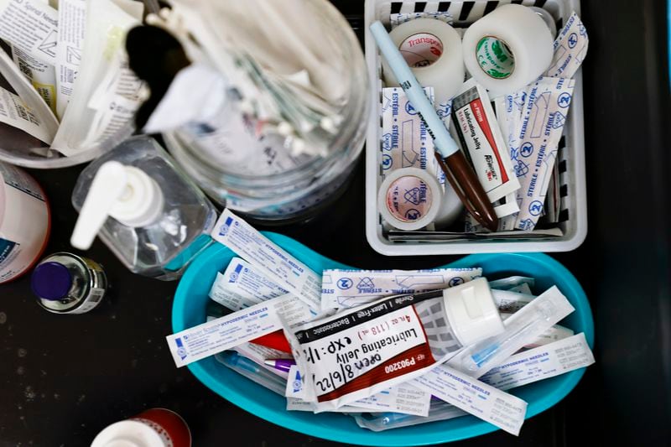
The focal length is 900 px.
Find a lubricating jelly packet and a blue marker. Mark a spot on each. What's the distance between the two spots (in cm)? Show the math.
Lubricating jelly packet: pixel (389, 341), depth ≈ 52.1 cm
Blue marker: pixel (438, 134), depth ≈ 53.3 cm
Difference in the image plane ≈ 12.5 cm
Depth difference = 53.3 - 52.1 = 1.2 cm
Total distance = √(difference in the image plane² + depth difference²) = √(12.5² + 1.2²) = 12.6 cm
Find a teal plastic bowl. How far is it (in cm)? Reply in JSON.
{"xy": [344, 423], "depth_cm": 53.2}
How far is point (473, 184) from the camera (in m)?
0.535
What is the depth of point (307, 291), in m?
0.536
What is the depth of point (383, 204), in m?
0.525
